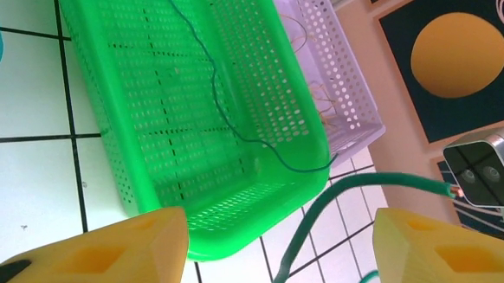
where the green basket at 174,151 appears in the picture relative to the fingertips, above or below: Above.
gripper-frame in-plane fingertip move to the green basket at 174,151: Left by 11 centimetres, then down by 14 centimetres.
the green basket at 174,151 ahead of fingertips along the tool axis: 24 centimetres.
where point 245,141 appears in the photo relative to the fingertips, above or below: Above.
